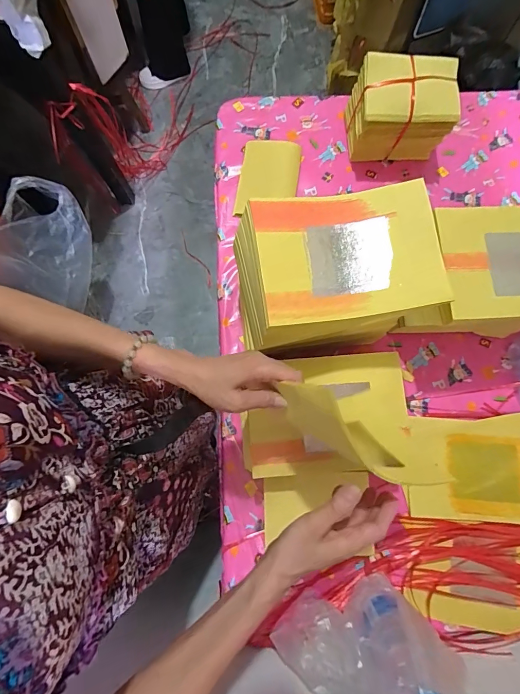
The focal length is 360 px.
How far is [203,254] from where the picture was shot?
1.45m

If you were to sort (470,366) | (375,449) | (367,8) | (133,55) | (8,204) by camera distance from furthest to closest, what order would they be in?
(133,55) > (367,8) > (8,204) > (470,366) > (375,449)

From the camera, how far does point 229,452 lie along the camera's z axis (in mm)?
636

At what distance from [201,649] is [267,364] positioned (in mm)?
265

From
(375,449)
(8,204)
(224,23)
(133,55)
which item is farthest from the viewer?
(224,23)

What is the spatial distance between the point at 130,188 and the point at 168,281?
0.43 meters

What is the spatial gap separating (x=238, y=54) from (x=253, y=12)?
9.01 inches

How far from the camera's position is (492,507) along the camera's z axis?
610 mm

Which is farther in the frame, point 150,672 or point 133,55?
point 133,55

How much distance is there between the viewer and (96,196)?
1389mm

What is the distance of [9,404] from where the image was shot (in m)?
0.25

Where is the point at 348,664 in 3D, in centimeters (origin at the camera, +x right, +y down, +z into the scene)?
(11.2, 39.6, 48.8)

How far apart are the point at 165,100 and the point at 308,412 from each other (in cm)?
175.8

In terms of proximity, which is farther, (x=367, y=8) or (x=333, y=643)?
(x=367, y=8)

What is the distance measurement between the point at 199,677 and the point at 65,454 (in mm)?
234

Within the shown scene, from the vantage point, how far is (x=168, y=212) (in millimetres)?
1470

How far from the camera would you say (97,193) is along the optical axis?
138.1 cm

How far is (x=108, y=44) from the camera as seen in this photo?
113.8 cm

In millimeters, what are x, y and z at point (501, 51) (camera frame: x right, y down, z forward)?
(678, -833, 954)

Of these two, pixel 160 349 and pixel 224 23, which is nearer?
pixel 160 349

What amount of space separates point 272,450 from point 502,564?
41.8cm

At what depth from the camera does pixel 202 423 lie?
23.36 inches

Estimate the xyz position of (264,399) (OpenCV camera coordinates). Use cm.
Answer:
(0.4, 5.4, 39.3)
